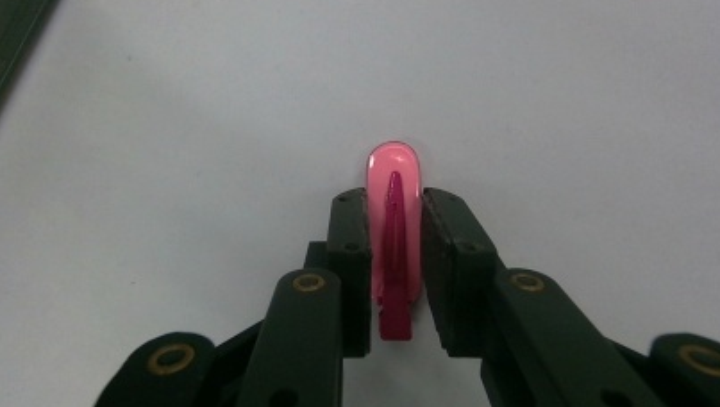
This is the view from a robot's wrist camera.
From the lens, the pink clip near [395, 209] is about 93 millimetres away.
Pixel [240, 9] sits 122 millimetres from the camera.
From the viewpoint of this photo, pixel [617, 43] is 111 millimetres away.
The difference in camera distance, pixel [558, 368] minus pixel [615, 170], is -58 millimetres.
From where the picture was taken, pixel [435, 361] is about 112 millimetres away.
